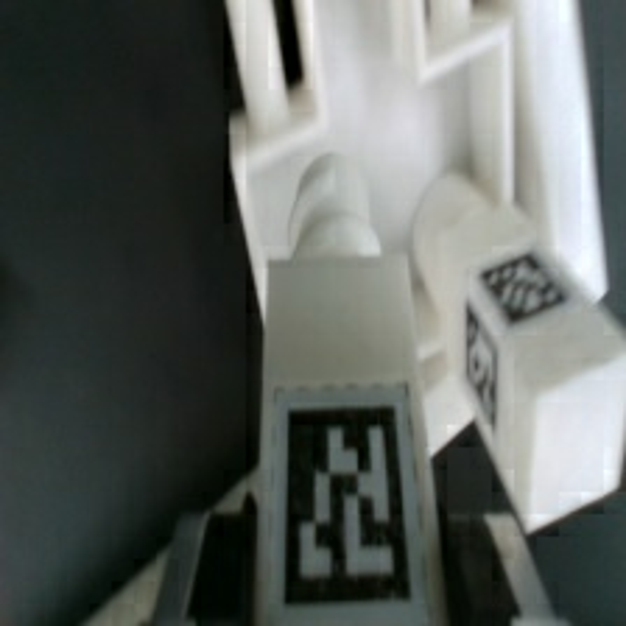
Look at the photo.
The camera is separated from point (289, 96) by seventeen centimetres.
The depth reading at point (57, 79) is sixteen centimetres.
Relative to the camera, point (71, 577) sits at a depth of twenty-three centimetres.
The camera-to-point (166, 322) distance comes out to twenty centimetres.
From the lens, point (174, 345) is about twenty centimetres away.
